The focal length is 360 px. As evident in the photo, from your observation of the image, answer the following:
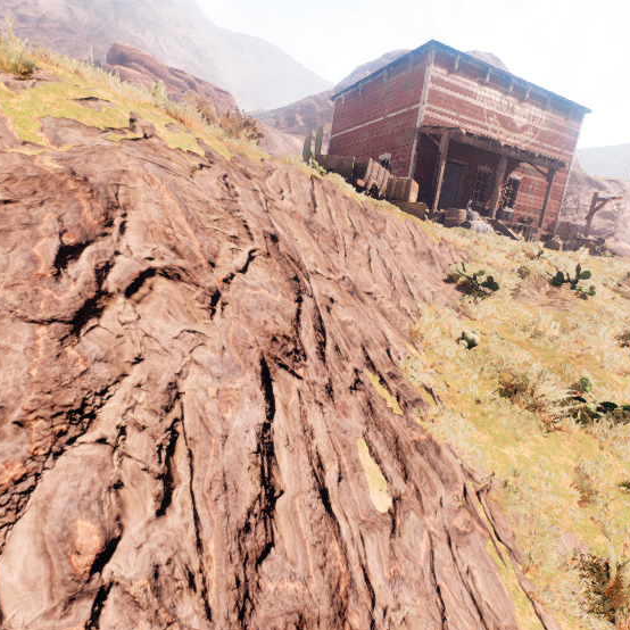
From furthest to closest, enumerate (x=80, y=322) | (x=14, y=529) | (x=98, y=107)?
(x=98, y=107) > (x=80, y=322) > (x=14, y=529)

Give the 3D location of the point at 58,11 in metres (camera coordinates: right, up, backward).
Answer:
(-45.85, 54.28, -62.65)

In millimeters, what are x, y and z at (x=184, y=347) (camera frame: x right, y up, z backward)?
(-631, -153, -1769)

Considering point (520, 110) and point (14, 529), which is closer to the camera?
point (14, 529)

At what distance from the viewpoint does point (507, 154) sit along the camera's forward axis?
13808 millimetres

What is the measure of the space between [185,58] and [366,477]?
315 feet

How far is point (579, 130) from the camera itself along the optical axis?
59.2ft

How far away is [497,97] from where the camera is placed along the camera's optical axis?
50.7 ft

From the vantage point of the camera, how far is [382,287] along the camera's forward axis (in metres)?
5.51

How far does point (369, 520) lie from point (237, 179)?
3577mm

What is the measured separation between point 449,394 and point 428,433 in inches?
41.4

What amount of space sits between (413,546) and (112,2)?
10324 cm

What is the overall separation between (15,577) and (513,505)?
2.98m

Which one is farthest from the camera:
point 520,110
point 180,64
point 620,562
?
point 180,64

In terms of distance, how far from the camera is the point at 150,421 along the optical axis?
1444mm

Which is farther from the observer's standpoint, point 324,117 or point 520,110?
point 324,117

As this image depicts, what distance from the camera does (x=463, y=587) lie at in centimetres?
219

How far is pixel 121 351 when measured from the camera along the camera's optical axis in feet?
5.07

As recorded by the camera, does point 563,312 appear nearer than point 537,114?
Yes

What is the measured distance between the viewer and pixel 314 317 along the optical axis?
9.94ft

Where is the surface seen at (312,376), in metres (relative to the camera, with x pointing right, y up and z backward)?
(-0.02, -0.41, -2.47)

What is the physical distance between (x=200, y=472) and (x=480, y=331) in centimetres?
536

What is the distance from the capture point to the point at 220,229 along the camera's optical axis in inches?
106
